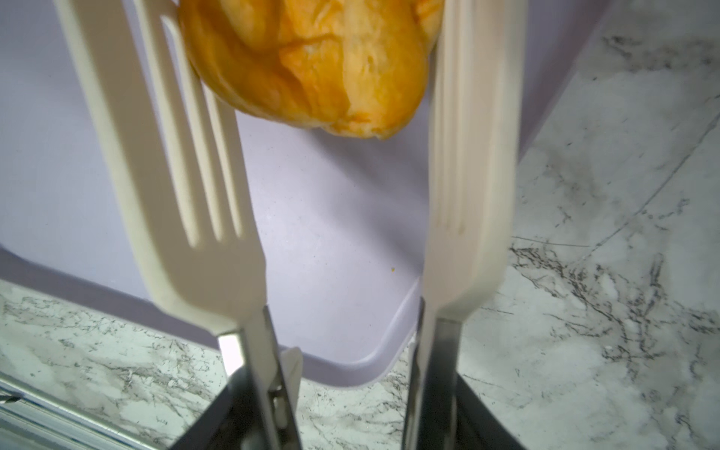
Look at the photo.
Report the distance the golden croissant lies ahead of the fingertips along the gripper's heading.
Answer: approximately 1.9 cm
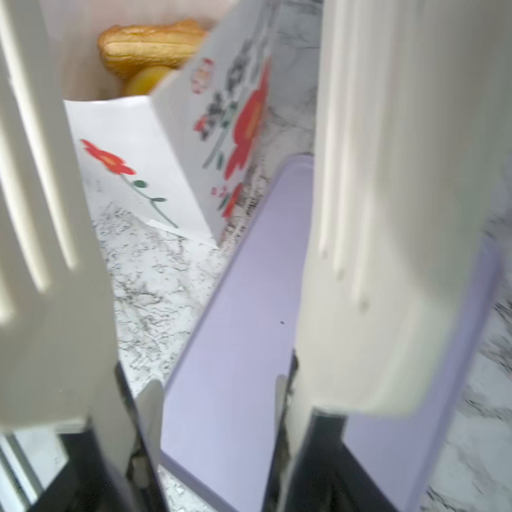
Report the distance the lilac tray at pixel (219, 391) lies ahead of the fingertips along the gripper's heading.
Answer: approximately 18.5 cm
